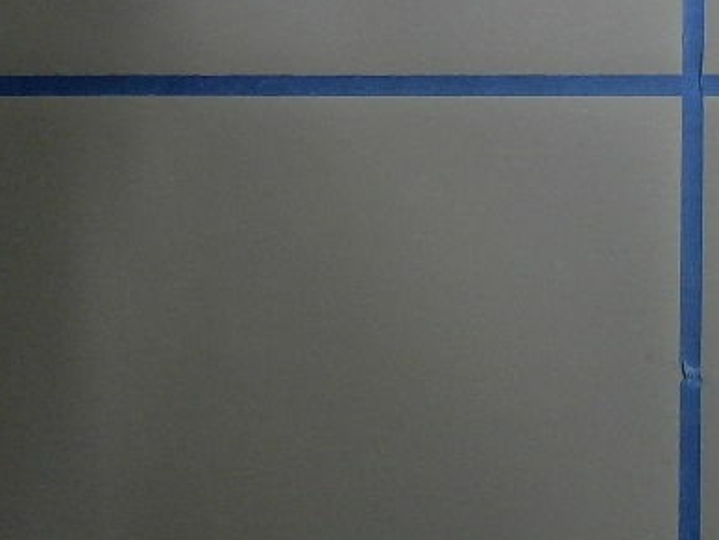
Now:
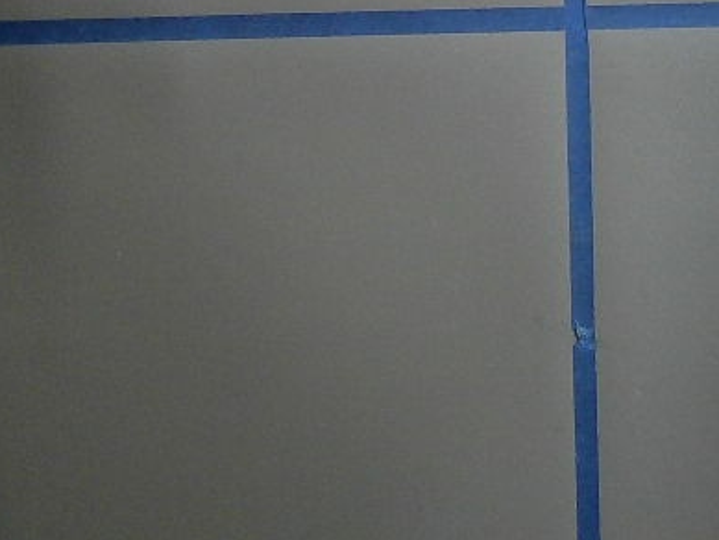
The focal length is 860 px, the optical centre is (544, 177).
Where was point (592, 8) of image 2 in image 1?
[707, 76]
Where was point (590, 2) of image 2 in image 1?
[706, 72]
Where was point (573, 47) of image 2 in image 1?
[689, 110]
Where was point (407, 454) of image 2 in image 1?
[524, 475]
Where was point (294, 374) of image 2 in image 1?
[427, 396]
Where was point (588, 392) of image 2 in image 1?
[693, 427]
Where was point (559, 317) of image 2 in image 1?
[668, 355]
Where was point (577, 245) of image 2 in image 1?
[687, 290]
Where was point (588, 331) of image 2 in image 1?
[695, 370]
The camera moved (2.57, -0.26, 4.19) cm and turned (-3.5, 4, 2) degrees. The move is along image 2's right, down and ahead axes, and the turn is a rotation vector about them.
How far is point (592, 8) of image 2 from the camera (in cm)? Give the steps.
Match in image 1: (707, 76)
Lens distortion: small
With the camera's turn undone = (707, 76) rotated by (3.5, -4, -2) degrees = (642, 19)
Disparity in x = 642 − 592 = 50 px
Pixels from centre = 642 − 544 = 98 px
Depth = (focal length × move right − pixels from centre × move ahead) ÷ disparity = (860 × 2.57 − 98 × 4.19) ÷ 50 = (2210.2 − 410.62) ÷ 50 = 1799.58 ÷ 50 = 36.0 cm
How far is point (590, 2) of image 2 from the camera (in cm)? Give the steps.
Match in image 1: (706, 72)
Lens distortion: small
With the camera's turn undone = (706, 72) rotated by (3.5, -4, -2) degrees = (641, 15)
Disparity in x = 641 − 590 = 51 px
Pixels from centre = 641 − 544 = 97 px
Depth = (focal length × move right − pixels from centre × move ahead) ÷ disparity = (860 × 2.57 − 97 × 4.19) ÷ 51 = (2210.2 − 406.43) ÷ 51 = 1803.77 ÷ 51 = 35.4 cm
